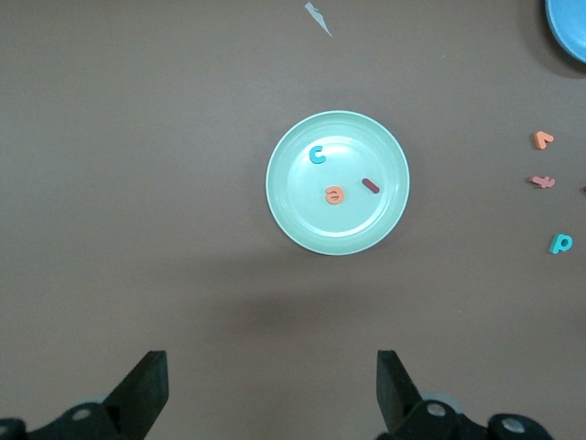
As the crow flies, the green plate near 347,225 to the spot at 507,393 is 38cm.
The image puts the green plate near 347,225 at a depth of 51cm.
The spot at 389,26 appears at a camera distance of 49cm.
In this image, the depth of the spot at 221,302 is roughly 53cm.
